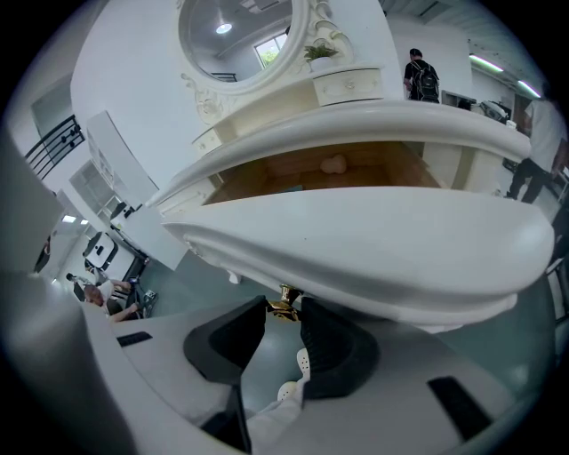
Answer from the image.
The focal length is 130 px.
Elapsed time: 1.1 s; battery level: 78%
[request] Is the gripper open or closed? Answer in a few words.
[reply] Partly open, around the handle
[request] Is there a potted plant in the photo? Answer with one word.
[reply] Yes
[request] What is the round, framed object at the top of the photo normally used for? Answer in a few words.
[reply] Looking at your reflection
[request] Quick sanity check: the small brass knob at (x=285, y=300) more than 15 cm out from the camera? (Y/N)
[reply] N.
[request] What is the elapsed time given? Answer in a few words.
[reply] 1.1 s
